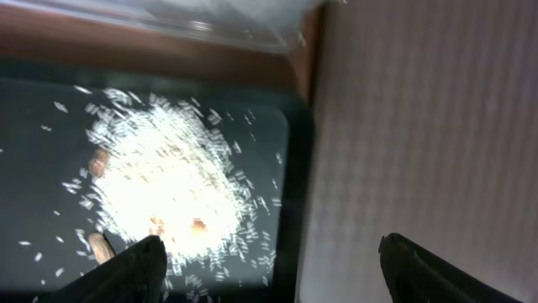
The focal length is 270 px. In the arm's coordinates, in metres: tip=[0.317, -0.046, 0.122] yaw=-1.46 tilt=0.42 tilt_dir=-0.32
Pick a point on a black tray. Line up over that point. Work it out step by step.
Black tray: pixel (36, 83)
Going straight down, the gripper lands at: (241, 181)
Error right in the image ~ -0.144 m
Error up in the image ~ 0.073 m
Image right, in the arm's axes = (cos(yaw), sin(yaw)) = (cos(-1.46), sin(-1.46)) = (0.111, -0.994)
Image up, in the arm's axes = (-sin(yaw), cos(yaw)) = (0.994, 0.111)
Move = error right * image right + error up * image up = -0.144 * (0.111, -0.994) + 0.073 * (0.994, 0.111) = (0.057, 0.151) m
New position = tip + move = (0.317, -0.046) + (0.057, 0.151) = (0.374, 0.105) m
Distance to move = sqrt(0.057**2 + 0.151**2) = 0.161 m
Lined up before the move (within 0.02 m)? 0.161 >= 0.02, so no
